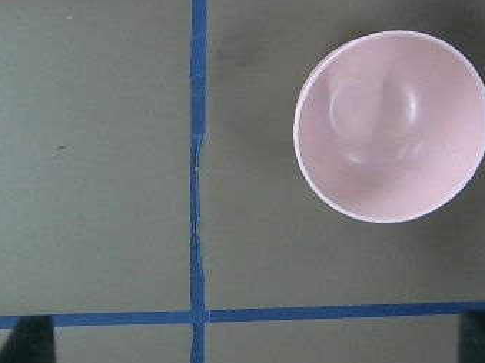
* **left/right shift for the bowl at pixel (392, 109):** right by 4.4 in
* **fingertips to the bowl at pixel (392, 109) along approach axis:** 11.5 in
